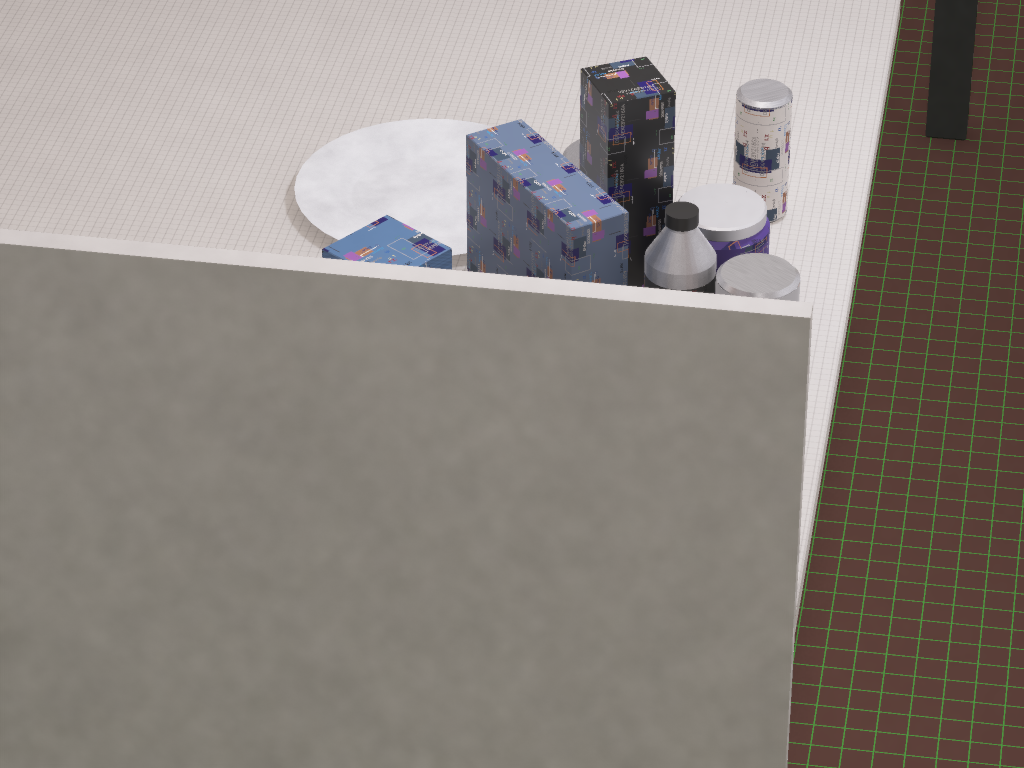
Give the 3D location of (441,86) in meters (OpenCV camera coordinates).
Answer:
(-0.072, -0.303, 3.567)

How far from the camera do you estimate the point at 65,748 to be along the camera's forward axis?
2856 mm

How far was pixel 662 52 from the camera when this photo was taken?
3.62 m

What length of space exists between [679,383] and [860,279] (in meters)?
1.90

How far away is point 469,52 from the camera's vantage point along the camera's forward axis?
362.5cm

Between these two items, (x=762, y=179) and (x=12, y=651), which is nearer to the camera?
(x=12, y=651)

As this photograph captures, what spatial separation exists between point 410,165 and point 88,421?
0.83m

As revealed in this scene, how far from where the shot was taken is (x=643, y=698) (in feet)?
8.93

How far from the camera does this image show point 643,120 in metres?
3.15

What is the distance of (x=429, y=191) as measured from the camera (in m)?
3.39

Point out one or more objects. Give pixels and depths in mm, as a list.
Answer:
- box (630,146): 3157 mm

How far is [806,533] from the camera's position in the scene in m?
2.94

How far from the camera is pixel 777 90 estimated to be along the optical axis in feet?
10.79

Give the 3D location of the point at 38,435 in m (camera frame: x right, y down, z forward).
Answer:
(-0.363, 0.039, 2.679)

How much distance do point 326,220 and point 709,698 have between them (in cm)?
80.6

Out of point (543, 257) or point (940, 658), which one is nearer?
point (543, 257)

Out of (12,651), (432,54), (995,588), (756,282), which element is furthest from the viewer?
(995,588)

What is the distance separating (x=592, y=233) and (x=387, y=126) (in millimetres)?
474
